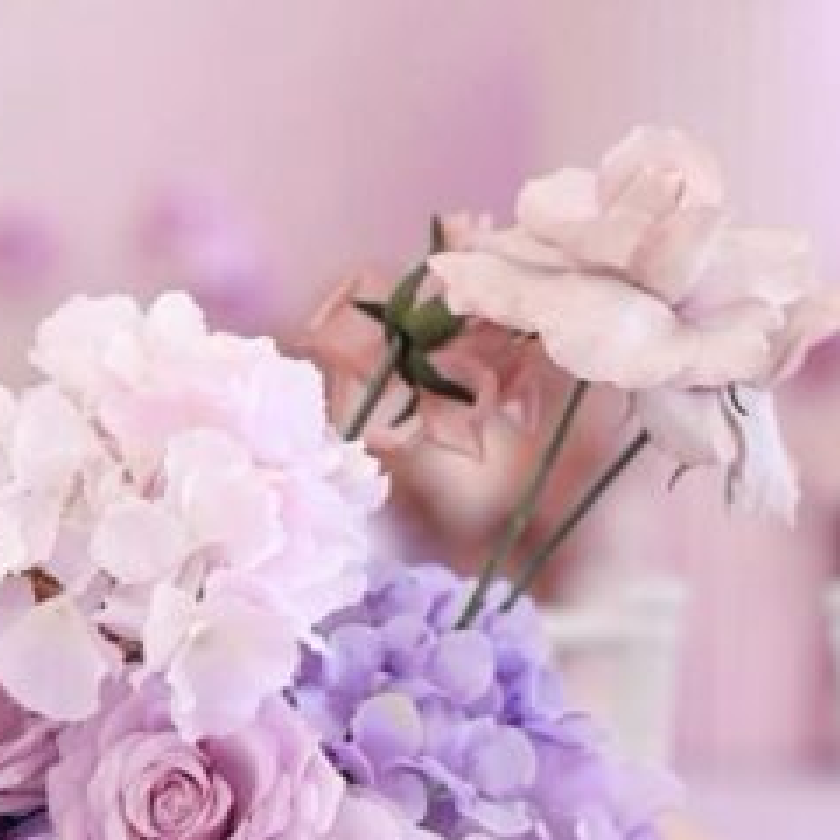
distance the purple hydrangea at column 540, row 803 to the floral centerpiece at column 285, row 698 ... 0.11 meters
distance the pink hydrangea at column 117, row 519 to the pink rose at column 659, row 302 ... 0.22 meters
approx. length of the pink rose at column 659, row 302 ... 0.14 meters
